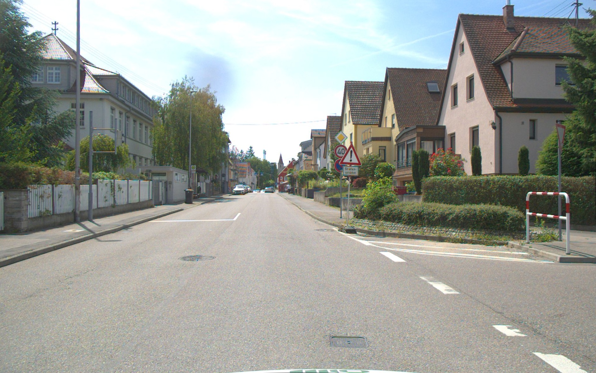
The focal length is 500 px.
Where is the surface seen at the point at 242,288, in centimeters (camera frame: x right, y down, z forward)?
(-88, 146, 732)

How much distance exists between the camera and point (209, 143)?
163ft

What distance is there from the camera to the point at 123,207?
25948 mm

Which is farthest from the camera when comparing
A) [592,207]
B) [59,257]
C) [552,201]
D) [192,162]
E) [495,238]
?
[192,162]

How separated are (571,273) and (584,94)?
340 inches

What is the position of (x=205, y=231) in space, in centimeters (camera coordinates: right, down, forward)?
(-323, 150, 1652)

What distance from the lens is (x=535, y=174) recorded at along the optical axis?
55.7 ft

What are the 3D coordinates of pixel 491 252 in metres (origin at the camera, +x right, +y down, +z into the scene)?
(4.28, 1.49, 11.36)

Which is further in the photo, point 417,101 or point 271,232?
point 417,101

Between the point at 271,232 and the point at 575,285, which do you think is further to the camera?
the point at 271,232

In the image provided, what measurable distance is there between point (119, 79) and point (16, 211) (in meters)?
32.1

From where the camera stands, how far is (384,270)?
28.9ft

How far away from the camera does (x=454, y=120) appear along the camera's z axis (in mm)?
30721

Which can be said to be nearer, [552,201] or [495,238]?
[495,238]

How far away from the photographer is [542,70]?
2582 centimetres

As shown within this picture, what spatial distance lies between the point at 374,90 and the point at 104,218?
4520cm

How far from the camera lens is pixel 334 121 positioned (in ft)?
252

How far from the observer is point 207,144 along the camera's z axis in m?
49.3

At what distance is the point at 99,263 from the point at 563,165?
47.7 ft

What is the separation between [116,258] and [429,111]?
36890 millimetres

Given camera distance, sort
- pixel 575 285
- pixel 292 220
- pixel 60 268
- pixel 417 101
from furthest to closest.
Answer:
pixel 417 101
pixel 292 220
pixel 60 268
pixel 575 285

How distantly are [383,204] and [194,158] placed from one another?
113 feet

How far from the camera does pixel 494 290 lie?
725 cm
